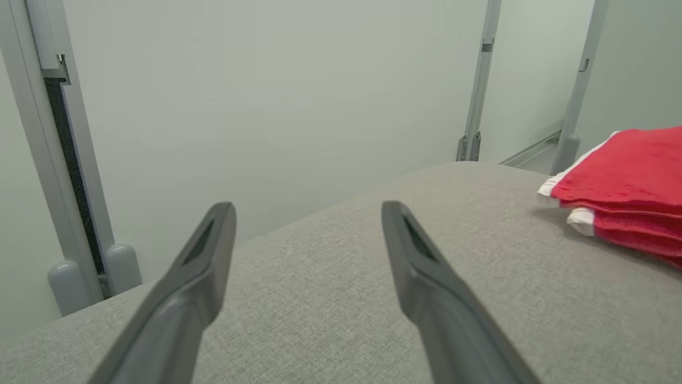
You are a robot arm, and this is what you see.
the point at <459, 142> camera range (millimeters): 1120
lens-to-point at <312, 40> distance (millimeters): 632
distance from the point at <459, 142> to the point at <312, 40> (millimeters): 639
